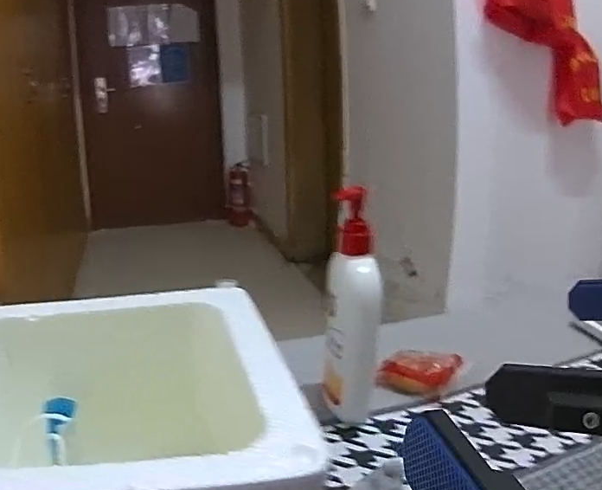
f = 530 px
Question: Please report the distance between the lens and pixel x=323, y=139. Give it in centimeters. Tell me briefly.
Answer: The depth of pixel x=323, y=139 is 290.3 cm.

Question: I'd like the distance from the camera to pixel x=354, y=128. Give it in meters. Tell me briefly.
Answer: Pixel x=354, y=128 lies at roughly 2.127 m from the camera.

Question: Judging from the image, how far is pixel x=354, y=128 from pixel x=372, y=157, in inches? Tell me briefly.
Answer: In the real scene, pixel x=354, y=128 and pixel x=372, y=157 are separated by 7.3 in, point to point.

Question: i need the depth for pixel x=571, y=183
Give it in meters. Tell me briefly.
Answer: In this image, the depth of pixel x=571, y=183 is roughly 1.644 m.

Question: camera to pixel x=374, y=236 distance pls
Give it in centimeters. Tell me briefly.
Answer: The depth of pixel x=374, y=236 is 206.8 cm.

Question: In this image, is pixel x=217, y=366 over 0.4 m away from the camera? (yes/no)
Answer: No

